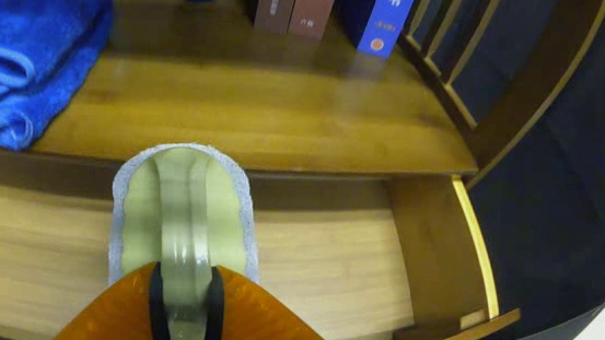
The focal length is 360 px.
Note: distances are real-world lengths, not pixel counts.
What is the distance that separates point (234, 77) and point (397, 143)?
0.150m

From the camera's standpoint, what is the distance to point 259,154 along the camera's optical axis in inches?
9.53

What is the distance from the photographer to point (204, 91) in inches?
10.47

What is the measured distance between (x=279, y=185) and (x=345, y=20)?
22.9cm

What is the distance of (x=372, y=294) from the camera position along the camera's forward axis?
0.327 meters

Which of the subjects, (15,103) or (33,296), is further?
(33,296)

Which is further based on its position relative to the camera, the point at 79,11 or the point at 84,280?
the point at 84,280

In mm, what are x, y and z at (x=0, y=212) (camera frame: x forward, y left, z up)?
(248, 275, -59)

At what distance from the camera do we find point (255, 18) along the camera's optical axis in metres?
0.334

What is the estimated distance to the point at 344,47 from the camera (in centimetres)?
36.6

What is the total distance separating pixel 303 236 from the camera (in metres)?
0.343

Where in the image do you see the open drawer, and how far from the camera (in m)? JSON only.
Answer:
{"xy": [9, 254], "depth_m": 0.232}

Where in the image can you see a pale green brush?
(184, 215)

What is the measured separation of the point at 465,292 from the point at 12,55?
1.254 ft

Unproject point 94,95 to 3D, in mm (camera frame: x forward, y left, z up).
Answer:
(230, 154, 63)

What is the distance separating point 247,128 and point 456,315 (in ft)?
0.818

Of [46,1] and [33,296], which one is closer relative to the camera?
[46,1]

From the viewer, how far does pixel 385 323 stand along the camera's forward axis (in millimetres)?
312

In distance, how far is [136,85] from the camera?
24.9 cm
